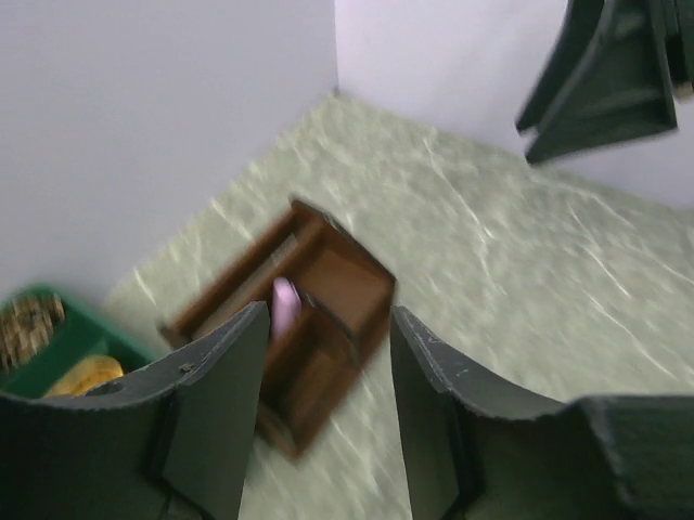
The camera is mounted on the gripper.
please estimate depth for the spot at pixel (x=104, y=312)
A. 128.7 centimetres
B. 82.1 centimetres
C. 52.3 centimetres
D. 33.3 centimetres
C. 52.3 centimetres
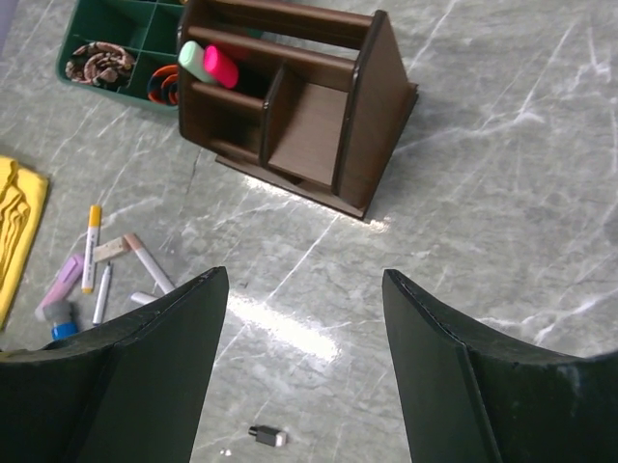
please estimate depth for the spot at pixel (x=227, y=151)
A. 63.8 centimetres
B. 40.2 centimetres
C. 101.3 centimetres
B. 40.2 centimetres
